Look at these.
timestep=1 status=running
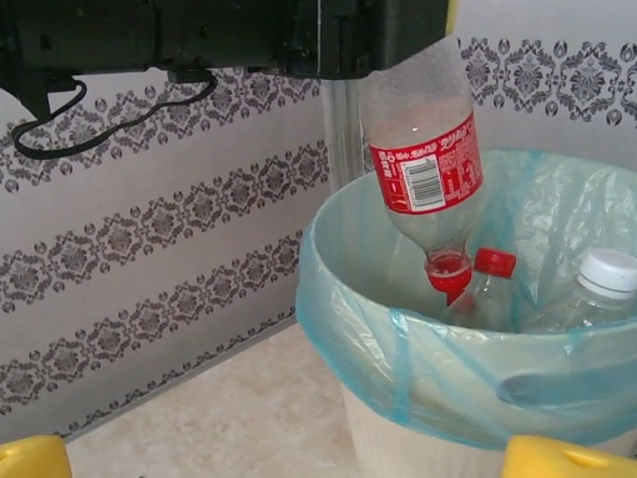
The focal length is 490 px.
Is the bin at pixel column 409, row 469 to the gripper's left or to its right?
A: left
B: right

B

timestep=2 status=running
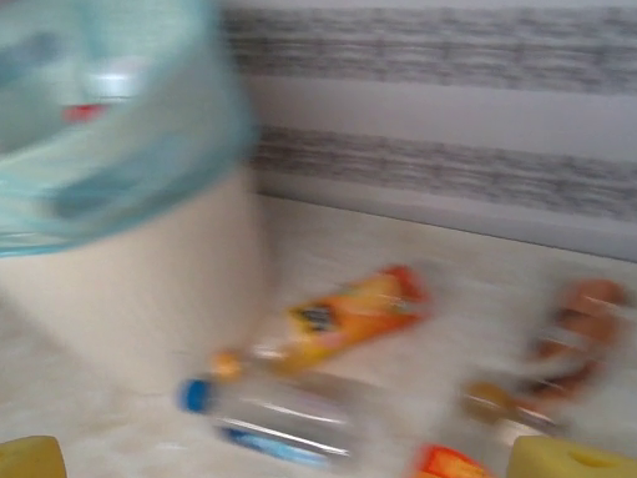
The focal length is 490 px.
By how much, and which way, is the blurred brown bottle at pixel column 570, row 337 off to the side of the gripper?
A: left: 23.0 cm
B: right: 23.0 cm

B

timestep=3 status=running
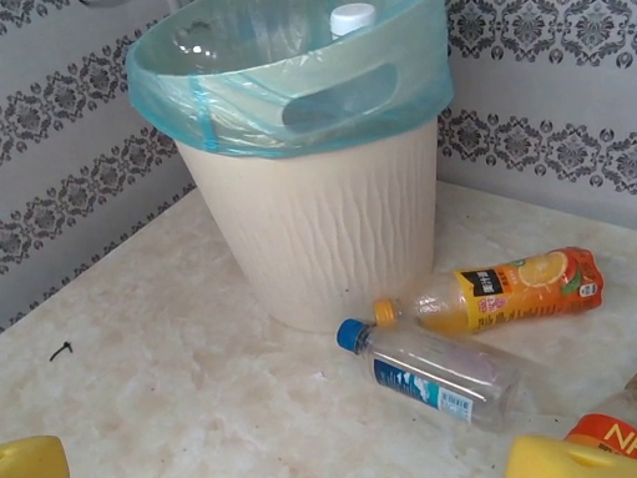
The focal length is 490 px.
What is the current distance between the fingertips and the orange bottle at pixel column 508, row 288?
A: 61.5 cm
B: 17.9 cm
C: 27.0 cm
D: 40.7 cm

D

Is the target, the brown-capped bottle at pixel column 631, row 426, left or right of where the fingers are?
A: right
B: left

A

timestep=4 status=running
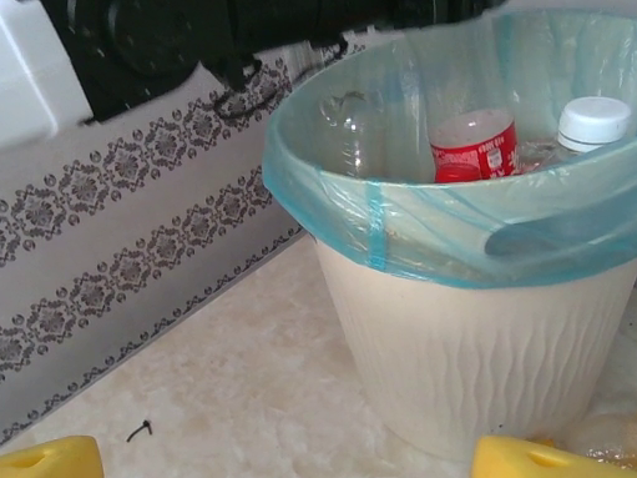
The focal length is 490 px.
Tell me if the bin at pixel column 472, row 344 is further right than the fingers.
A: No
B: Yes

B

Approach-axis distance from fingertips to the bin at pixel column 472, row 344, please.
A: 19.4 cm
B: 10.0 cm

A

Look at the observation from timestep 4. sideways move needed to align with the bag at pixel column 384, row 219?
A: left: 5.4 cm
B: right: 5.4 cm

B

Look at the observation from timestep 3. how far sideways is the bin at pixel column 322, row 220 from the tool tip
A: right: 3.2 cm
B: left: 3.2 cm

A

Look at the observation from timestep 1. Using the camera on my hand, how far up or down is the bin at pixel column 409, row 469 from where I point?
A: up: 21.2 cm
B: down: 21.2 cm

B

